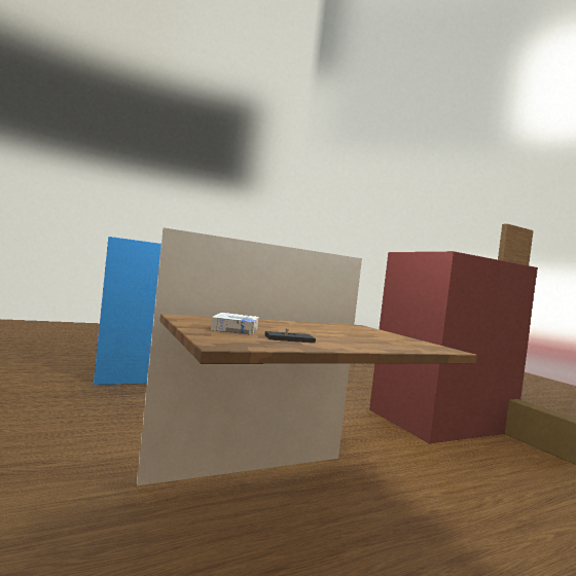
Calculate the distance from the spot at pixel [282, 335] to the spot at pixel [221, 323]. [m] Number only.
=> 0.189
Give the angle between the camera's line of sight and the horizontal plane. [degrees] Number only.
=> 1
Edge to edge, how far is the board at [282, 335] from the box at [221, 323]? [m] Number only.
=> 0.035
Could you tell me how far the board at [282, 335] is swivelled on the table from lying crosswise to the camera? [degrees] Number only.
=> 14
